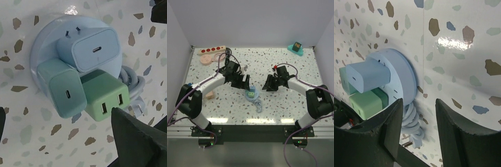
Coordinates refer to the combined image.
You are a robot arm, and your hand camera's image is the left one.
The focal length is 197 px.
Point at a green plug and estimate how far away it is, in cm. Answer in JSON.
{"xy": [108, 99], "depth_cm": 17.4}
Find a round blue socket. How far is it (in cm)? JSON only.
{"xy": [36, 54], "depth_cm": 19.7}
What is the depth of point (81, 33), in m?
0.176
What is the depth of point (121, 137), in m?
0.119
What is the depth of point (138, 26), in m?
0.266
